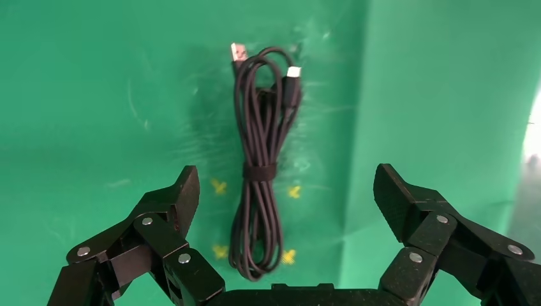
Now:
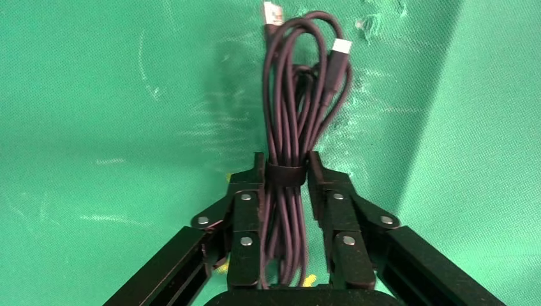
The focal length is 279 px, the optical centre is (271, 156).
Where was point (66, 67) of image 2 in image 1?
[74, 115]
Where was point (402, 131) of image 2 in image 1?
[342, 125]
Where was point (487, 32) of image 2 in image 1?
[392, 40]
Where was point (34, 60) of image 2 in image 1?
[49, 113]
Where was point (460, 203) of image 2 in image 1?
hidden
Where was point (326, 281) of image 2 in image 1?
[305, 253]
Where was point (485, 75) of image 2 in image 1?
[398, 72]
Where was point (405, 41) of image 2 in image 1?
[331, 55]
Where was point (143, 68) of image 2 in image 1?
[134, 106]
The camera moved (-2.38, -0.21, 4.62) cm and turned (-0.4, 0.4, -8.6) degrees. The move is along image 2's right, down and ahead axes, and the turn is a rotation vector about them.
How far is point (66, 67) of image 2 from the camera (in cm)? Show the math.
Same point in image 1: (74, 115)
Lens distortion: small
Corrected for the turn = (74, 115) rotated by (0.4, -0.4, 8.6) degrees = (79, 83)
Shift in y = 83 − 67 = 16 px
Pixels from centre = 83 − 156 = -73 px
Depth = (focal length × move down − pixels from centre × move ahead) ÷ shift = (279 × (-0.21) − (-73) × 4.62) ÷ 16 = (-58.59 − (-337.26)) ÷ 16 = 278.67 ÷ 16 = 17.4 cm
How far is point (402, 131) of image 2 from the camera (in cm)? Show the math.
Same point in image 1: (342, 125)
Lens distortion: small
Corrected for the turn = (342, 125) rotated by (0.4, -0.4, 8.6) degrees = (344, 134)
Shift in x = 344 − 402 = -58 px
Pixels from centre = 344 − 271 = 73 px
Depth = (focal length × move right − pixels from centre × move ahead) ÷ shift = (279 × (-2.38) − 73 × 4.62) ÷ (-58) = (-664.02 − 337.26) ÷ (-58) = -1001.28 ÷ (-58) = 17.3 cm
